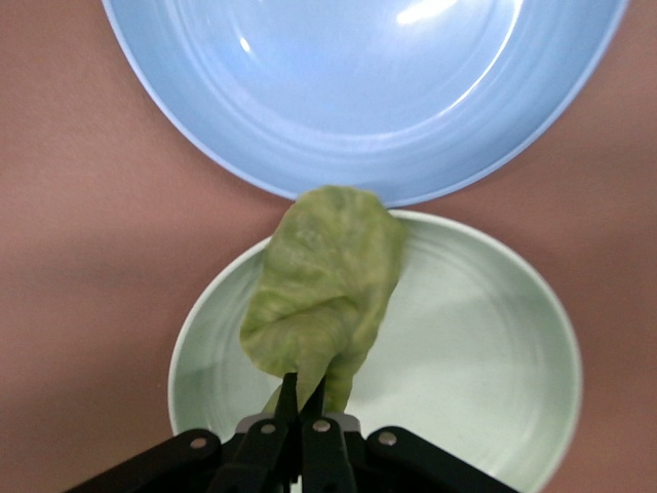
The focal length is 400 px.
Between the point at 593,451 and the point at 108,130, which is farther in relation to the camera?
the point at 593,451

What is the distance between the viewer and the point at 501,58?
0.537 feet

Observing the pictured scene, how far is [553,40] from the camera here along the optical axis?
0.510ft

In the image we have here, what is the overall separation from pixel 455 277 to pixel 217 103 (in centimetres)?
13.2

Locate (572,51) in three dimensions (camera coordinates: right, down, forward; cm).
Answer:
(9.3, -7.6, 15.2)

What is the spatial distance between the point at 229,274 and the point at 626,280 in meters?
0.197

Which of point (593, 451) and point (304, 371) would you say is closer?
point (304, 371)

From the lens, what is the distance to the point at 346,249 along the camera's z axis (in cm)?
15.5

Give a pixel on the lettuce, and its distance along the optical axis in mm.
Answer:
(322, 292), 155 mm

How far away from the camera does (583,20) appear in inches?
5.92

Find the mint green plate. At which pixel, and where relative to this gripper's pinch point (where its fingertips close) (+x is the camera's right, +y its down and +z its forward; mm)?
[482, 350], offset (88, -8, 37)

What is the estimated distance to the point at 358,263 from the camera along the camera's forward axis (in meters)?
0.155

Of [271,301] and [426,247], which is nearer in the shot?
[271,301]

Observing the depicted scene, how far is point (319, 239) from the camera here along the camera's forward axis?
0.155 m

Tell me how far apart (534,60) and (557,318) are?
11.1 cm

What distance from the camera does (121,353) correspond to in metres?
0.213

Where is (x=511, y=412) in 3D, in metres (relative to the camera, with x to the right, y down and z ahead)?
(0.094, 0.085, 0.205)

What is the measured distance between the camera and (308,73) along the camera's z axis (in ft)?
0.557

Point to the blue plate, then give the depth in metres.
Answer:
(360, 82), 0.170 metres

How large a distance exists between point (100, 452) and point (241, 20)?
24.4 cm
